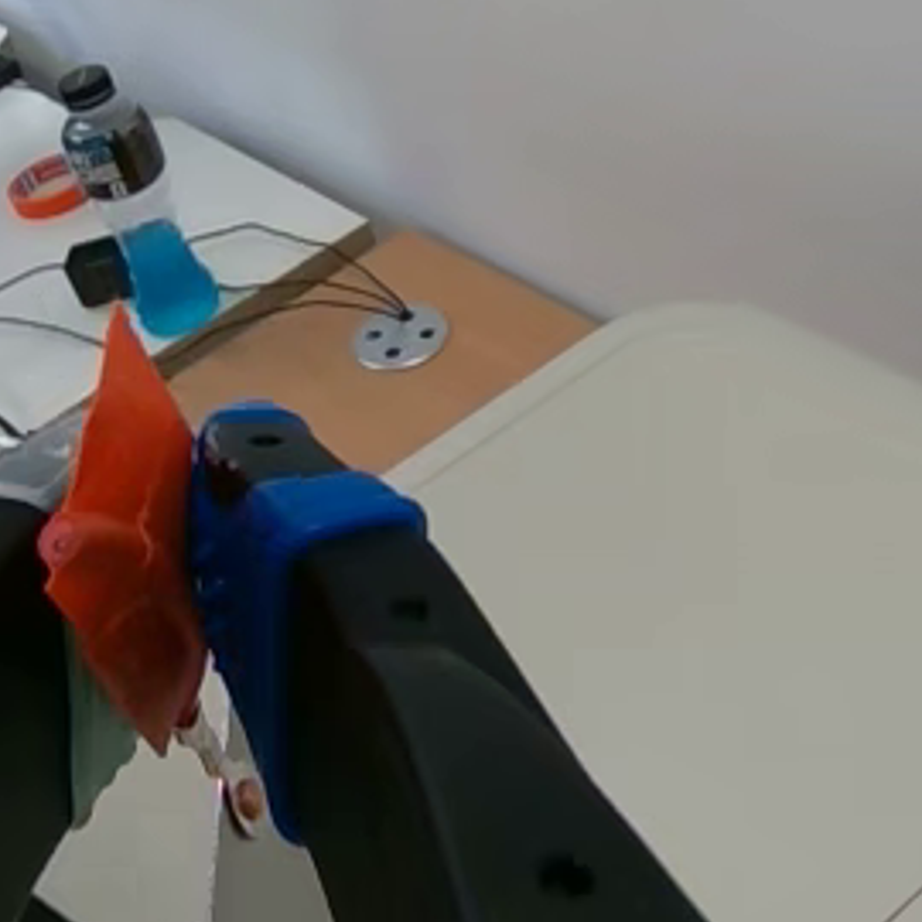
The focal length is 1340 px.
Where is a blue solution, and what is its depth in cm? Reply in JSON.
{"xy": [175, 291], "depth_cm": 107.6}
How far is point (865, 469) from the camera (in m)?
0.521
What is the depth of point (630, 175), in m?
0.856
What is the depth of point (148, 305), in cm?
108.0
